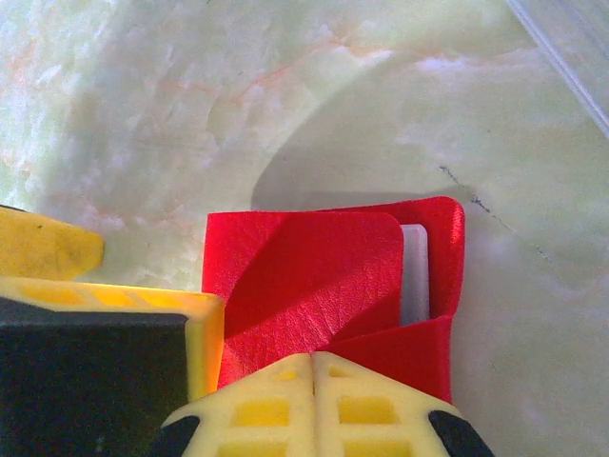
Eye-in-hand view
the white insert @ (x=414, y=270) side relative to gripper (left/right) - Right.
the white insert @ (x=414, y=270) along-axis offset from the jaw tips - 0.6 centimeters.
